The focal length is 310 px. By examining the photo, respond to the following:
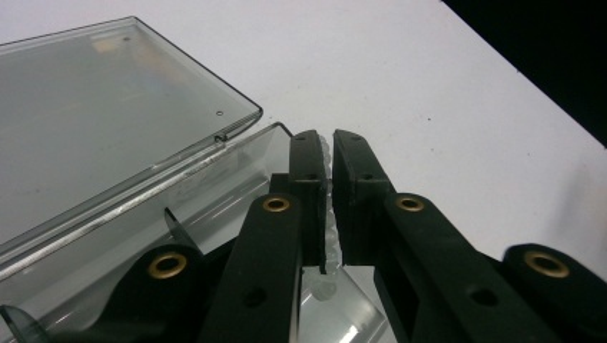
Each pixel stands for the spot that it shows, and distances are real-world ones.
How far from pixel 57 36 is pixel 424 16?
0.341m

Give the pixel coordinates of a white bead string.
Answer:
(328, 236)

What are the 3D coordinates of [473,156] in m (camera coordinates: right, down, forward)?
(0.145, -0.013, 0.265)

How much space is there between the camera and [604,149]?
1.131ft

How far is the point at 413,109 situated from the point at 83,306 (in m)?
0.256

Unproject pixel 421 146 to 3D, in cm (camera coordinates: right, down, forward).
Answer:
(9.5, -2.0, 24.9)

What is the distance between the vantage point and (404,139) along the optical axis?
246mm

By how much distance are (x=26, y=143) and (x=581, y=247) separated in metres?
0.390

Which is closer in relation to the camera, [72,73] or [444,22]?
[72,73]

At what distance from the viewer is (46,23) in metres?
0.185

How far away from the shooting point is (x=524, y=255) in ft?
0.205

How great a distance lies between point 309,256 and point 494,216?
0.211 m

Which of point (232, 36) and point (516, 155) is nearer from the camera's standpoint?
point (232, 36)

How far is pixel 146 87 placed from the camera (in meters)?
0.189

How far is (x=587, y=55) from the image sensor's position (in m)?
0.400

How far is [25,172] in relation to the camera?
14.3cm

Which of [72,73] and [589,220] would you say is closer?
[72,73]

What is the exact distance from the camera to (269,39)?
0.809 ft
